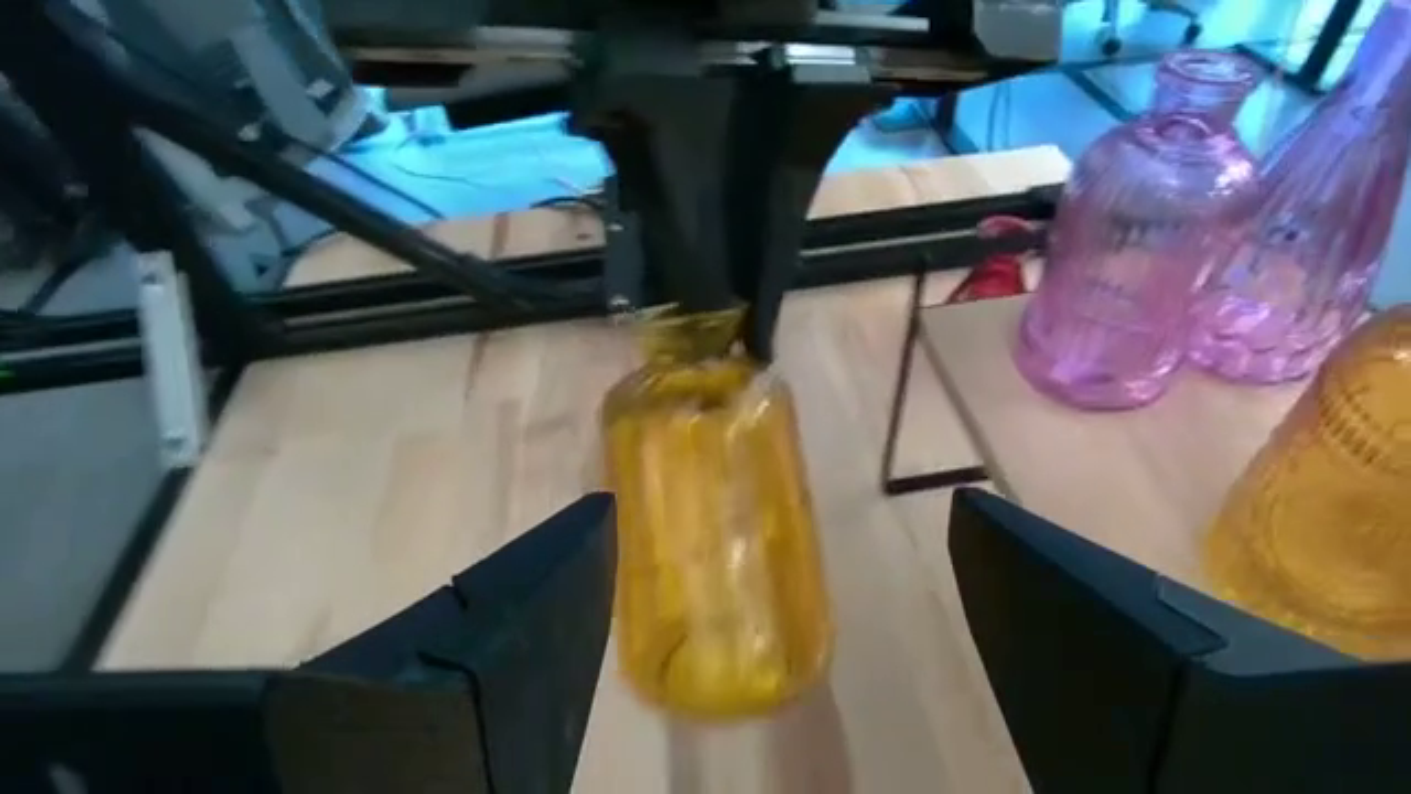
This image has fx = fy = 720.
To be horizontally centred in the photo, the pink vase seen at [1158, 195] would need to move left.
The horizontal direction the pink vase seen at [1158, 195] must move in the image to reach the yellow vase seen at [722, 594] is left.
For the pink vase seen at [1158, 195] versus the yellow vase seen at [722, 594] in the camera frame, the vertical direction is up.
